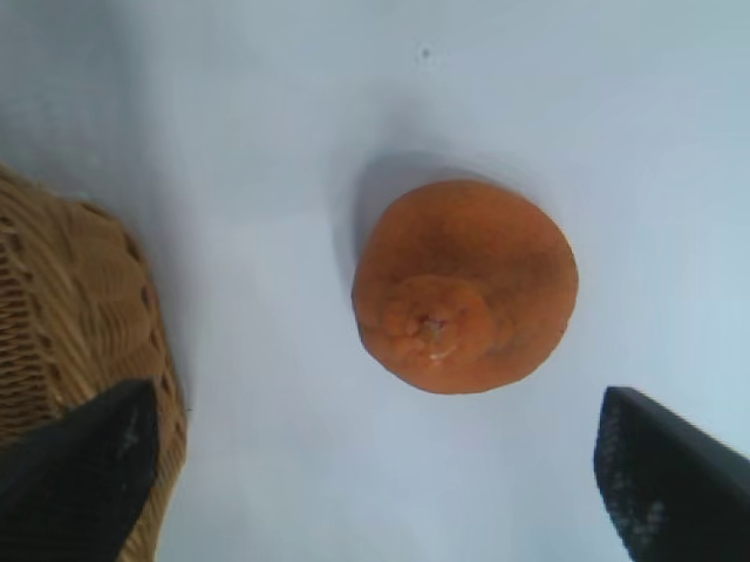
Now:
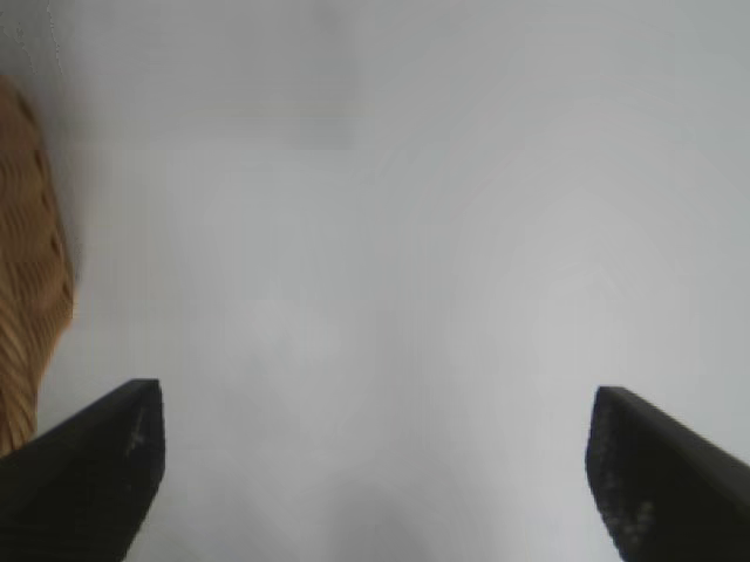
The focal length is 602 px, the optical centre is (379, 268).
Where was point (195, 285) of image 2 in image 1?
[309, 419]
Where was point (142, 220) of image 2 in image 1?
[253, 357]
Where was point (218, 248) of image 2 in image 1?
[330, 381]
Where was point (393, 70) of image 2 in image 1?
[506, 182]
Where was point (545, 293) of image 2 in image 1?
[712, 414]
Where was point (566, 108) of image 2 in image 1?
[719, 203]
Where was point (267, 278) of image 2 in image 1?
[384, 408]
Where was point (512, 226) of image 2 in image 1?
[664, 340]
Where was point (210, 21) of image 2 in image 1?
[309, 155]
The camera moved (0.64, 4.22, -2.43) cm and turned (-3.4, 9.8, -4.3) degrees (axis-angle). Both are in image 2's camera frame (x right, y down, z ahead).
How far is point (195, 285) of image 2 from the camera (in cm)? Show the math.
Match in image 1: (309, 419)
Lens distortion: small
Without the rotation = (309, 419) rotated by (3.4, -9.8, 4.3) degrees = (193, 377)
Disparity in y = 377 - 285 = 92 px
Pixels from centre = 377 - 268 = 109 px
Depth = (focal length · move down - pixels from centre · move ahead) / disparity = (602 · 4.22 - 109 · (-2.43)) / 92 = (2540.44 - (-264.87)) / 92 = 2805.31 / 92 = 30.5 cm
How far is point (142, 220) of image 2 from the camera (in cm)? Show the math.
Match in image 1: (253, 357)
Lens distortion: small
Without the rotation = (253, 357) rotated by (3.4, -9.8, 4.3) degrees = (136, 310)
Disparity in y = 310 - 220 = 90 px
Pixels from centre = 310 - 268 = 42 px
Depth = (focal length · move down - pixels from centre · move ahead) / disparity = (602 · 4.22 - 42 · (-2.43)) / 90 = (2540.44 - (-102.06)) / 90 = 2642.5 / 90 = 29.4 cm
